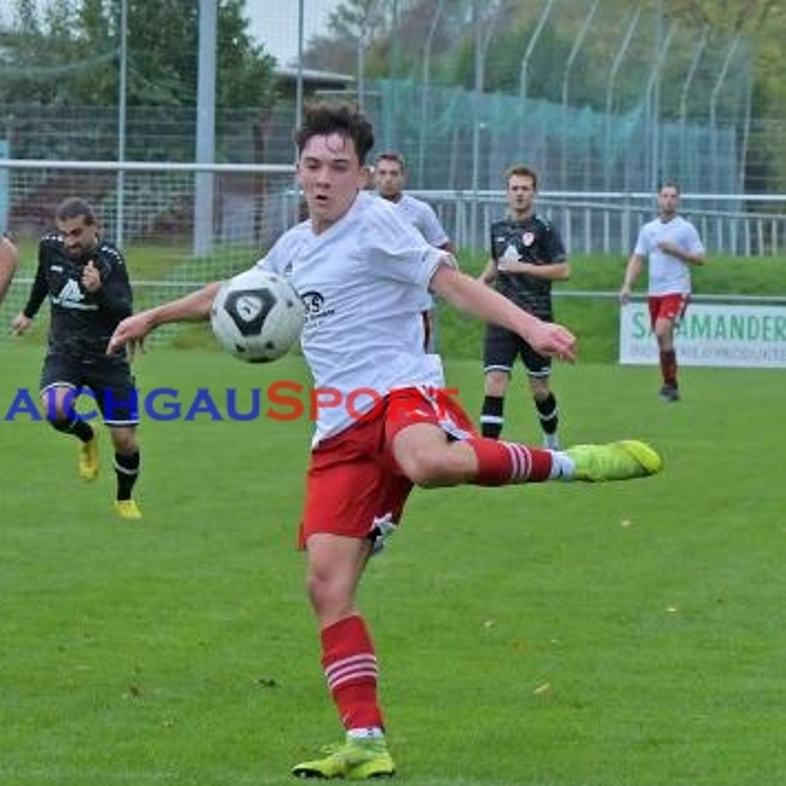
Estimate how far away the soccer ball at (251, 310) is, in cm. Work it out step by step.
Edges: (256, 268), (256, 363)
Physical size ≈ 28.3 cm
Size in the image = 363 - 268 = 95 px
Focal length ≈ 4870 px
Distance = focal length · physical size / size in the image = 4870 · 28.3 / 95 = 1450.7 cm
